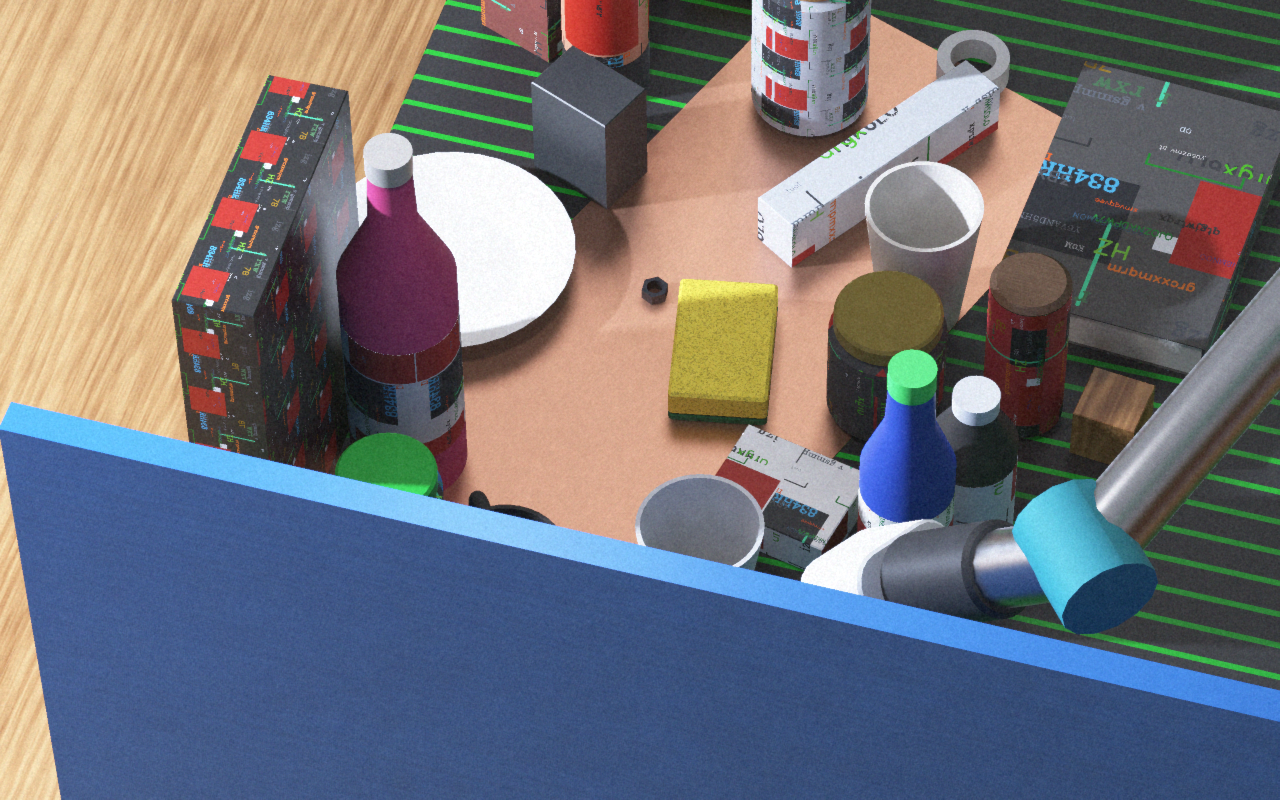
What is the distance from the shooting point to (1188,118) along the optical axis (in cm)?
363.1

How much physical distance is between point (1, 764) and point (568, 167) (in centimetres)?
83.1

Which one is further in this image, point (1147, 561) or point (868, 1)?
point (868, 1)

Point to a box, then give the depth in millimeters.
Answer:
(589, 127), 3572 millimeters

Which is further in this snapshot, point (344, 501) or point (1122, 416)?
point (1122, 416)

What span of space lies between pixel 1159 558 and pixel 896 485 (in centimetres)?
23.5

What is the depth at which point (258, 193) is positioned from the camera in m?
3.266

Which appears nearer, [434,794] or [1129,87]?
[434,794]

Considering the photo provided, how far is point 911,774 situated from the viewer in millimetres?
2988

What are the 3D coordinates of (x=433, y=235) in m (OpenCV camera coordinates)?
(-0.129, -0.102, 3.329)

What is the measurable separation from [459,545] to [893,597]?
0.290 metres

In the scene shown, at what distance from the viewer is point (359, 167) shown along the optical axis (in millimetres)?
4544

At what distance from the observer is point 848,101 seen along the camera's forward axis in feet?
11.951

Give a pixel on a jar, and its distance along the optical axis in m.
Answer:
(871,340), 3.429 m

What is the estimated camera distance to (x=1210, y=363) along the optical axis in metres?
3.020

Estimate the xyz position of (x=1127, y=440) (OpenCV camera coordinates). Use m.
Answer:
(0.316, 0.026, 3.459)

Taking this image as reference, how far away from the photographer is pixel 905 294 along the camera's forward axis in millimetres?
3453

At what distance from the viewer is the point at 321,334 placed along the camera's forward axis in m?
3.382

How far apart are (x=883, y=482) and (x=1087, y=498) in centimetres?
31.9
